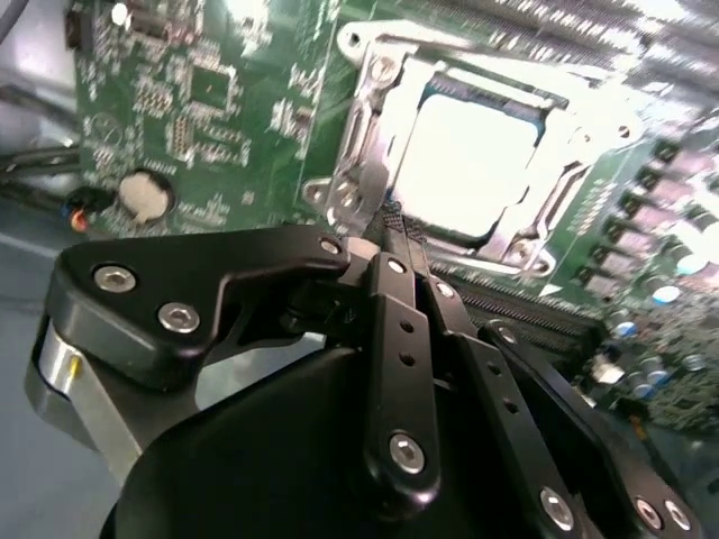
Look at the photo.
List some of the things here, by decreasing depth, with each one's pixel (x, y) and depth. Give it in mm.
1. black cable: [24, 194], 211 mm
2. black cable: [61, 167], 193 mm
3. black cable: [48, 155], 191 mm
4. black cable: [64, 115], 187 mm
5. green motherboard: [239, 104], 159 mm

